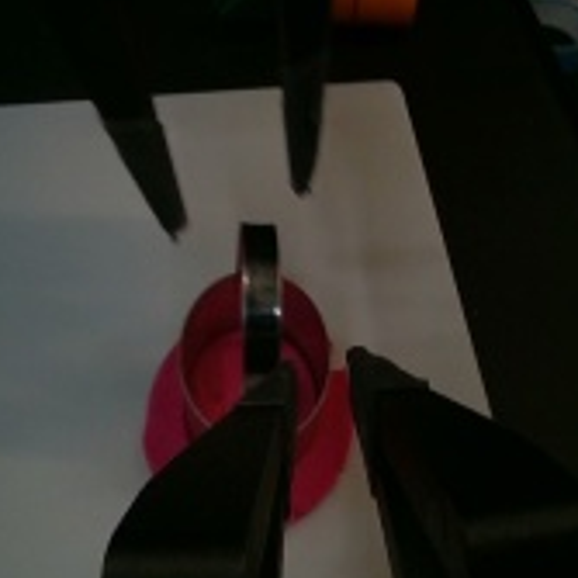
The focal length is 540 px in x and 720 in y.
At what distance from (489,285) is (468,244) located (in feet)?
0.068

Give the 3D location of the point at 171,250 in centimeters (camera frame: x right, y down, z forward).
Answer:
(-5.6, -1.4, 26.3)

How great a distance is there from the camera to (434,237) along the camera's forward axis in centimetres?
27.1

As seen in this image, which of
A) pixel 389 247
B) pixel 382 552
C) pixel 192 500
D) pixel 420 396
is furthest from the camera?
pixel 389 247

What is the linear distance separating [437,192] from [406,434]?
20.7 centimetres

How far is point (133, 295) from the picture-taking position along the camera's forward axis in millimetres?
251

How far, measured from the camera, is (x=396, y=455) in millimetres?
103

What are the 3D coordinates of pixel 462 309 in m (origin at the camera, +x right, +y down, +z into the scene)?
(0.082, 0.007, 0.252)

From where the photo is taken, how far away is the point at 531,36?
0.351m

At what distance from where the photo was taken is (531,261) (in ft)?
0.873

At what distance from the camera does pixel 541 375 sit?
0.776ft

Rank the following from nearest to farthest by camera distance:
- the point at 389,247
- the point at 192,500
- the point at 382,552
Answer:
the point at 192,500 < the point at 382,552 < the point at 389,247

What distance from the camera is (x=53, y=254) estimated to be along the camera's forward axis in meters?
0.260

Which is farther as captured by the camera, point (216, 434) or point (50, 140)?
point (50, 140)

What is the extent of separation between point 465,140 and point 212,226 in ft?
0.485

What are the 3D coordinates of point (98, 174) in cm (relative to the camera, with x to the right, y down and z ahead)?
(-9.8, -4.4, 28.4)

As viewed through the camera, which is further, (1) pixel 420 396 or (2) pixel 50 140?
(2) pixel 50 140

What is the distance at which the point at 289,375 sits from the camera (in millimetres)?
131

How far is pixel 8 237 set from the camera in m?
0.264

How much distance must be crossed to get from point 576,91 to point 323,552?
0.877 feet

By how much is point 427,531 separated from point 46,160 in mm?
263

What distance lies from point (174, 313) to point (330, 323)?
0.231ft

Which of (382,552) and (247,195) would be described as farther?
(247,195)
